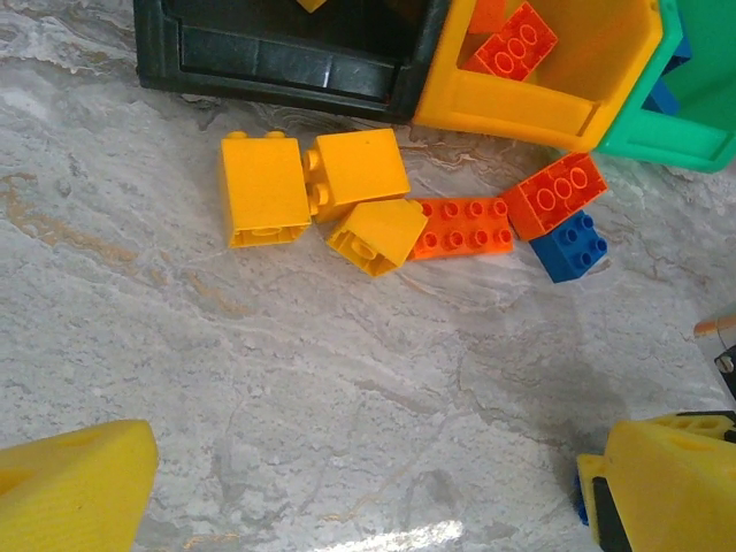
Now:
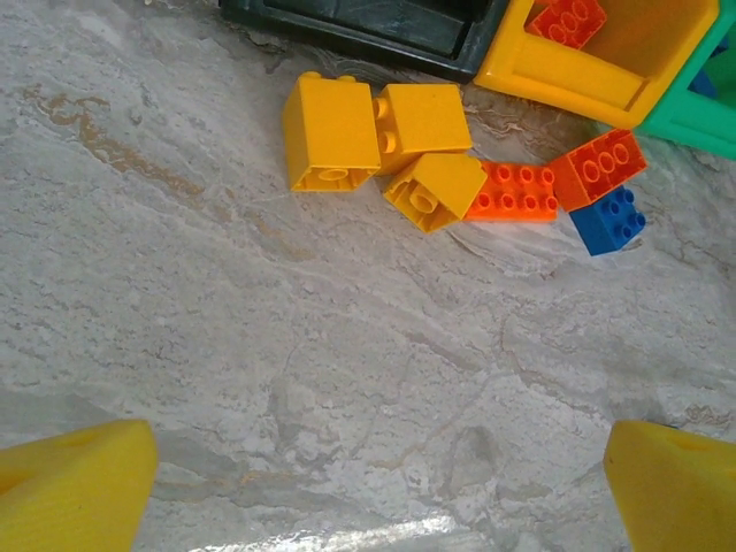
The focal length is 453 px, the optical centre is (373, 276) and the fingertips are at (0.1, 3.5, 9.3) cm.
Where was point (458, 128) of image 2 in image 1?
[393, 173]
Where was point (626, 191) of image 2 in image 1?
[584, 217]
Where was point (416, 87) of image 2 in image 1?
[348, 136]
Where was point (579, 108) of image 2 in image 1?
[528, 137]
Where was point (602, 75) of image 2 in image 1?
[548, 103]
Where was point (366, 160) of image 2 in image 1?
[294, 218]
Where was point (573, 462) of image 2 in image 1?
[540, 499]
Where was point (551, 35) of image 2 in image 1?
[497, 63]
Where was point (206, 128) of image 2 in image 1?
[138, 192]
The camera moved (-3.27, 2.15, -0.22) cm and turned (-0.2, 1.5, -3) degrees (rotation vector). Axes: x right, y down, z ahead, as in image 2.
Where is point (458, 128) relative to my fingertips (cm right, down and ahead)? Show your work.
Match in image 1: (393, 173)
Lens distortion: small
Corrected for the turn = (393, 173) rotated by (0.2, -1.5, 3) degrees = (387, 172)
Disparity in x = 387 - 458 = -71 px
Pixels from centre = 387 - 373 = 14 px
Depth = (focal length · move right - pixels from centre · move ahead) / disparity = (453 · (-3.27) - 14 · (-0.22)) / (-71) = (-1481.31 - (-3.08)) / (-71) = -1478.23 / (-71) = 20.8 cm
Right of the camera = (x - centre x) · depth / focal length = (458 - 373) · 20.8 / 453 = 3.9 cm
Down from the camera = (y - centre y) · depth / focal length = (128 - 276) · 20.8 / 453 = -6.8 cm
From the fingertips = (right, down, depth) - fingertips = (3.9, -6.8, 20.8) - (0.1, 3.5, 9.3) = (3.8, -10.3, 11.5) cm
Between the fingers? no
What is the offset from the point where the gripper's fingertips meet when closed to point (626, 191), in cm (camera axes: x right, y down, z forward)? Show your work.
Match in image 1: (584, 217)
Lens distortion: small
Corrected for the turn = (584, 217) rotated by (0.2, -1.5, 3) degrees = (573, 227)
Disparity in x = 573 - 626 = -53 px
Pixels from centre = 573 - 373 = 200 px
Depth = (focal length · move right - pixels from centre · move ahead) / disparity = (453 · (-3.27) - 200 · (-0.22)) / (-53) = (-1481.31 - (-44)) / (-53) = -1437.31 / (-53) = 27.1 cm
Right of the camera ≈ 15.3 cm
Down from the camera ≈ -5.2 cm
From the fingertips = (right, down, depth) - fingertips = (15.3, -5.2, 27.1) - (0.1, 3.5, 9.3) = (15.2, -8.7, 17.8) cm
Between the fingers? no
